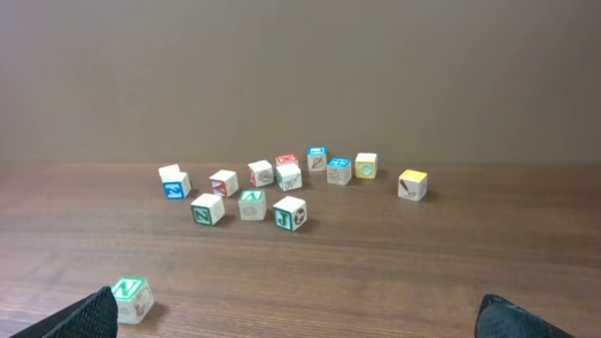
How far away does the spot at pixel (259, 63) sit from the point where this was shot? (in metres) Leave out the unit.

0.596

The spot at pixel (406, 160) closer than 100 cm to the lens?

Yes

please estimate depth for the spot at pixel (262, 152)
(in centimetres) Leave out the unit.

66.5

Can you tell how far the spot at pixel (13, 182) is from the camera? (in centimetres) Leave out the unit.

68.1

